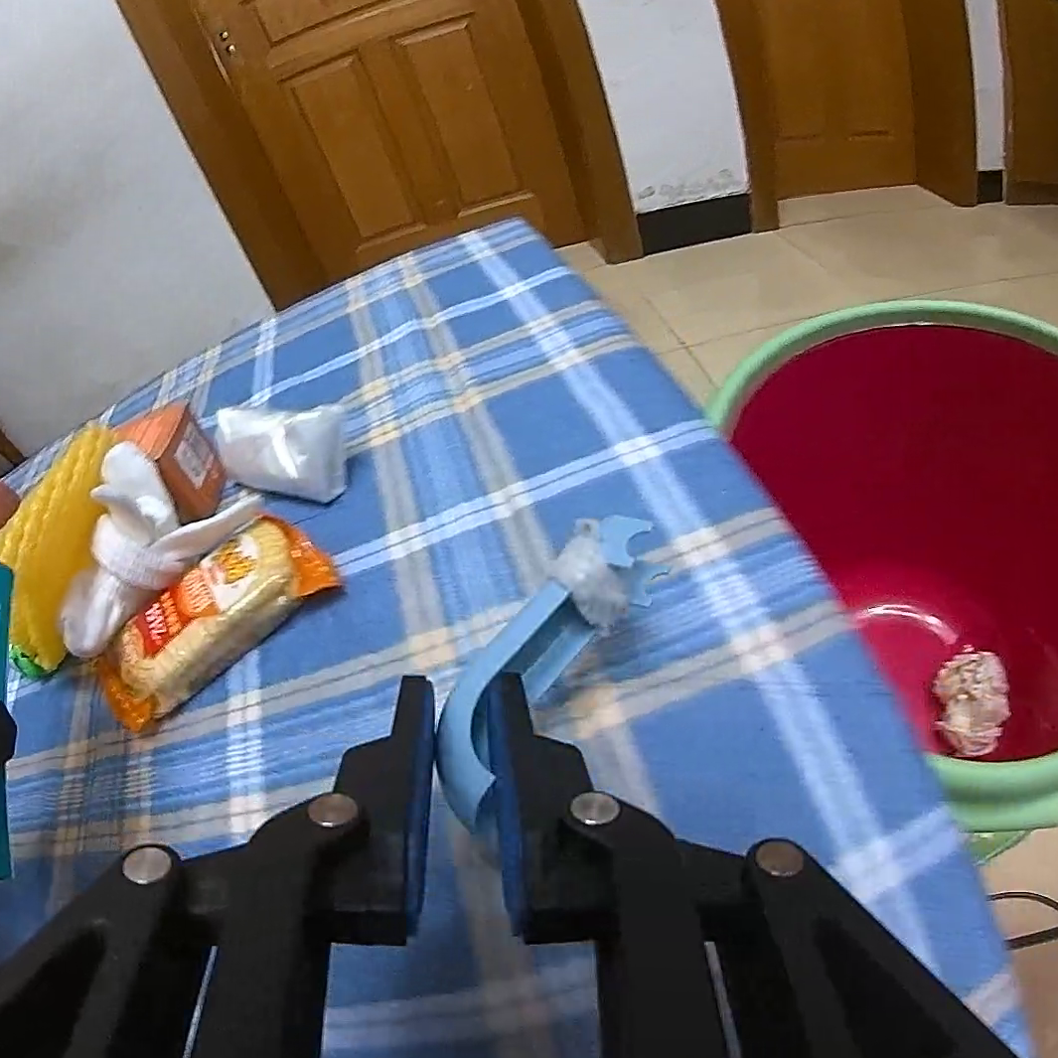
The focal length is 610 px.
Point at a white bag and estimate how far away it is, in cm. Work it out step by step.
Pixel: (286, 451)
Opposite edges: (281, 409), (281, 495)
Span in pixels = 495 - 409 = 86 px
Actual span ≈ 3.5 cm
Distance from the camera = focal length · actual span / span in pixels = 610 · 3.5 / 86 = 24.8 cm
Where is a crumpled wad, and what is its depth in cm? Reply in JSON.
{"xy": [972, 689], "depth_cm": 28.5}
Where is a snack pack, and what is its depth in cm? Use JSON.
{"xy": [212, 625], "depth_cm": 19.0}
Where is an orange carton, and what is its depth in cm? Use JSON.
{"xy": [182, 456], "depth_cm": 24.7}
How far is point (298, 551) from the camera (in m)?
0.206
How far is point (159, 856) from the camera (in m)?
0.065
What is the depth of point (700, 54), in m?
1.049
